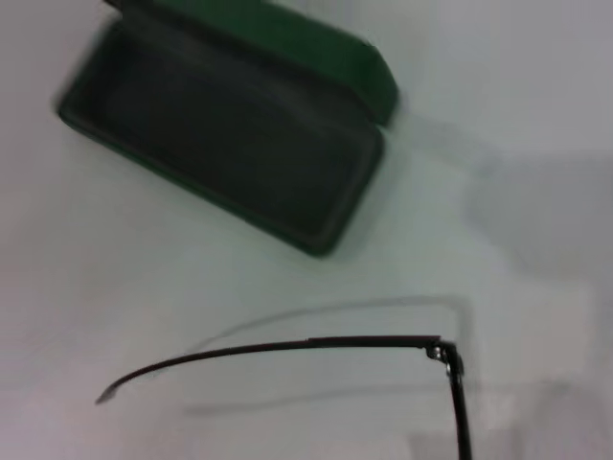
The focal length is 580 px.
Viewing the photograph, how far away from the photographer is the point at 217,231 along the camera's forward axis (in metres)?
0.252

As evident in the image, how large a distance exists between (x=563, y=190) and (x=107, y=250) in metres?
0.195

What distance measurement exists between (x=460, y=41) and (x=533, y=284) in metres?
0.112

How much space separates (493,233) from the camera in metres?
0.236

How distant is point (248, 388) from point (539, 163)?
15.0cm

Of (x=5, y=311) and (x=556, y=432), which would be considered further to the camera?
(x=5, y=311)

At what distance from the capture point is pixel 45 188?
274mm

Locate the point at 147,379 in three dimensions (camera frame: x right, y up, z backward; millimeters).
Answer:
(-68, -61, -239)

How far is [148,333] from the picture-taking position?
0.244 meters

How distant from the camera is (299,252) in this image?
0.244m

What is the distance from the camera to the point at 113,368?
0.796 ft

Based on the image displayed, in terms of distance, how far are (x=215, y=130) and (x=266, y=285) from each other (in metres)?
0.074

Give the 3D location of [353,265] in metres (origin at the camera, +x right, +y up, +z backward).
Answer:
(0.017, -0.014, -0.240)

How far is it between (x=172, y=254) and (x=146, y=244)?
13 mm

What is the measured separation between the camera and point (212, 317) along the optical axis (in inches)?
9.55

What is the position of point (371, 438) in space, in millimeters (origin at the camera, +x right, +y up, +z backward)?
(22, -79, -221)

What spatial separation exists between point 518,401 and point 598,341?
3.7 cm

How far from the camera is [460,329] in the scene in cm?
22.8

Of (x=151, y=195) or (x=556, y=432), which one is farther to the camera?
(x=151, y=195)

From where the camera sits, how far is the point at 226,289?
245 millimetres
